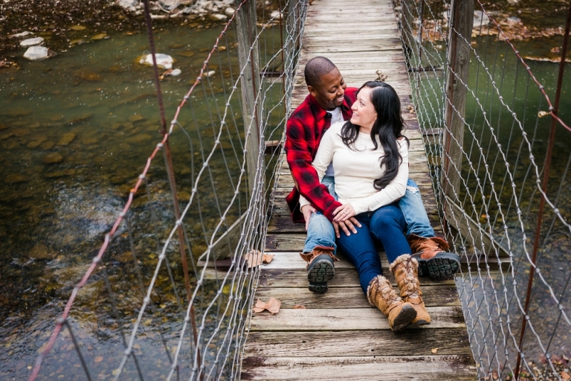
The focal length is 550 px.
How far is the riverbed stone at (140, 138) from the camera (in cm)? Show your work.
Edge pixels: (126, 141), (150, 134)
True size: about 26.9 cm
Size in pixels = sqrt((150 - 126)^2 + (141 - 134)^2) = 25 px
Distance from the camera = focal length * true size / size in pixels = 550 * 26.9 / 25 = 591.8 cm
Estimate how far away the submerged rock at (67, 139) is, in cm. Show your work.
Edge pixels: (71, 132), (62, 145)
True size: about 18.2 cm
Size in pixels = sqrt((71 - 62)^2 + (145 - 132)^2) = 16 px
Distance from the camera = focal length * true size / size in pixels = 550 * 18.2 / 16 = 625.6 cm
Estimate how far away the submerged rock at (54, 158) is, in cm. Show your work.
Edge pixels: (43, 159), (63, 157)
True size: about 21.9 cm
Size in pixels = sqrt((63 - 43)^2 + (159 - 157)^2) = 20 px
Distance from the camera = focal length * true size / size in pixels = 550 * 21.9 / 20 = 602.2 cm
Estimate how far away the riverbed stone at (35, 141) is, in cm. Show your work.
Edge pixels: (28, 147), (45, 135)
True size: about 23.4 cm
Size in pixels = sqrt((45 - 28)^2 + (147 - 135)^2) = 21 px
Distance from the camera = focal length * true size / size in pixels = 550 * 23.4 / 21 = 612.9 cm
